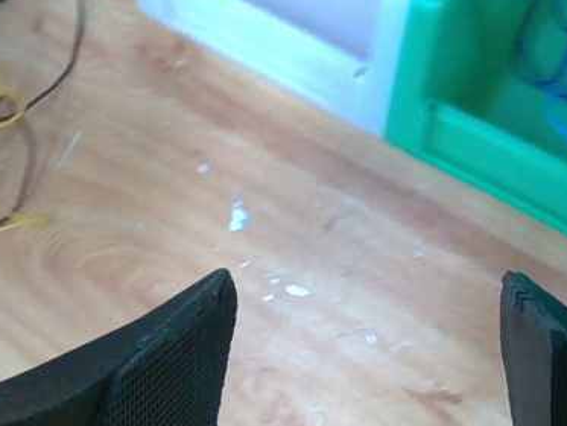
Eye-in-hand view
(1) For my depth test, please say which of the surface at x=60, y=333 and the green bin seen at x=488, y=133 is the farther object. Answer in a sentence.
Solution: Of the surface at x=60, y=333 and the green bin seen at x=488, y=133, the one sitting further away is the surface at x=60, y=333.
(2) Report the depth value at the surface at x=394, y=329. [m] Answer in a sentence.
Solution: The camera sees the surface at x=394, y=329 at a depth of 0.269 m.
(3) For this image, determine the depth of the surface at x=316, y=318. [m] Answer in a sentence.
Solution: In this image, the depth of the surface at x=316, y=318 is roughly 0.281 m.
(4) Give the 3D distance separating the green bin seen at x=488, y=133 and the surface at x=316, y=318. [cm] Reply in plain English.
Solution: Straight-line distance, the green bin seen at x=488, y=133 to the surface at x=316, y=318: 11.2 cm.
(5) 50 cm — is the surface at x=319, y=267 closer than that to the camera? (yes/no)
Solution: Yes
